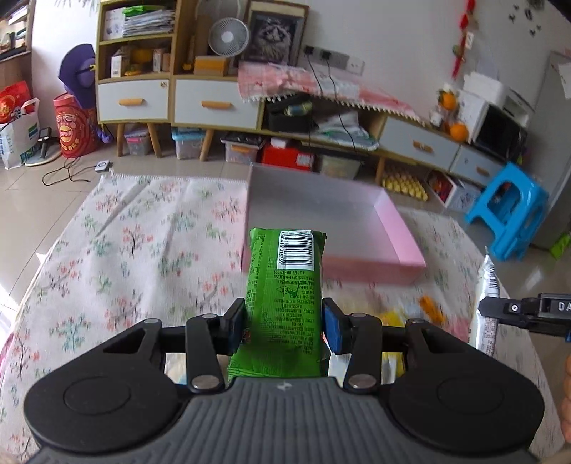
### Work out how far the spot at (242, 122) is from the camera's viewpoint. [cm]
98.6

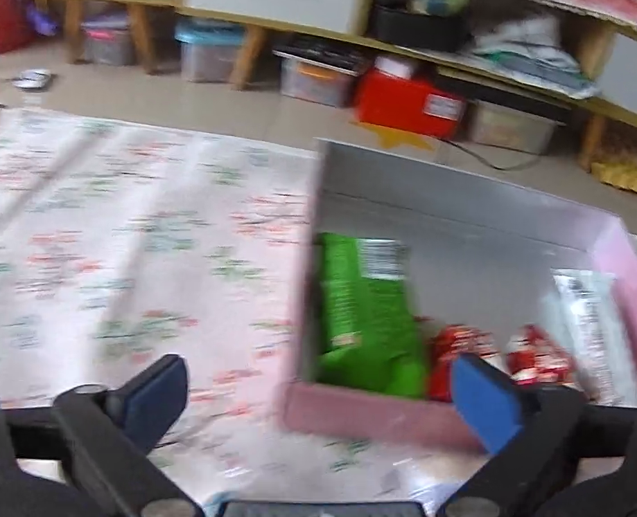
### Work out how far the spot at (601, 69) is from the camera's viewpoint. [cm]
91.9

